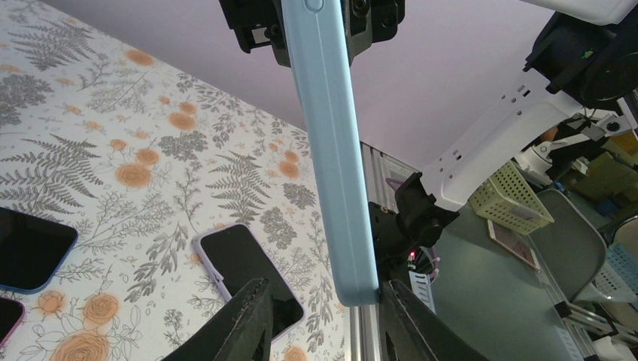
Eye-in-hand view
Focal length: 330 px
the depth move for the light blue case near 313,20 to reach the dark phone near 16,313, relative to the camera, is farther
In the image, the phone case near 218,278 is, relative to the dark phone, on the right.
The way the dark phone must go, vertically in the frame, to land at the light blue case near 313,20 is up.
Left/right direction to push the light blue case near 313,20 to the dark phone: left.
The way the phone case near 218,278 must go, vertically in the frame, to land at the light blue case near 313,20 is up.
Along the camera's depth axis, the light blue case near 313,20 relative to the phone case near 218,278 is closer.
